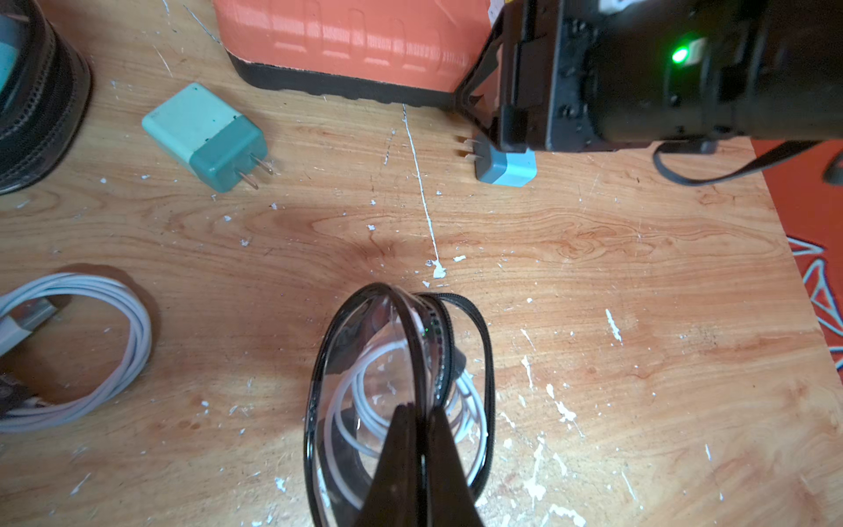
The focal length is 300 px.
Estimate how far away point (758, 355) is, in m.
0.330
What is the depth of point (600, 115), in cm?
14.3
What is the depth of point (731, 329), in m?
0.326
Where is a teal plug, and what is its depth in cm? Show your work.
Location: (197, 128)
Opposite edges: (187, 169), (236, 111)
Size in the image = sqrt((236 - 187)^2 + (169 - 111)^2) = 76 px
Actual size: about 4.2 cm
Depth = focal length * actual size / size in the image = 300 * 4.2 / 76 = 16.6 cm
